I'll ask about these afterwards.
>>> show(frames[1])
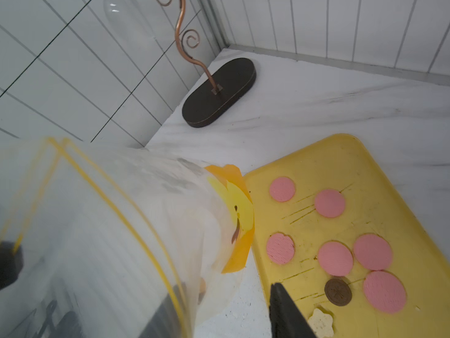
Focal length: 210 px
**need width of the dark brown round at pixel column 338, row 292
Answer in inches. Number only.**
1.2

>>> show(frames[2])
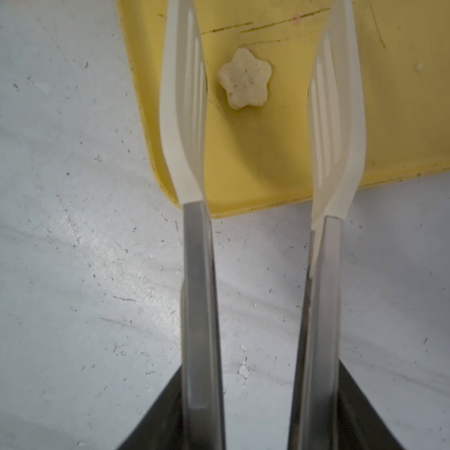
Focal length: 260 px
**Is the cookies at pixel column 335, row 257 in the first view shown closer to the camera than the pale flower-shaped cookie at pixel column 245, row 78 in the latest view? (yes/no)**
no

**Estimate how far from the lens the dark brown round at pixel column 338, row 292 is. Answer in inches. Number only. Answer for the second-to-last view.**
10.7

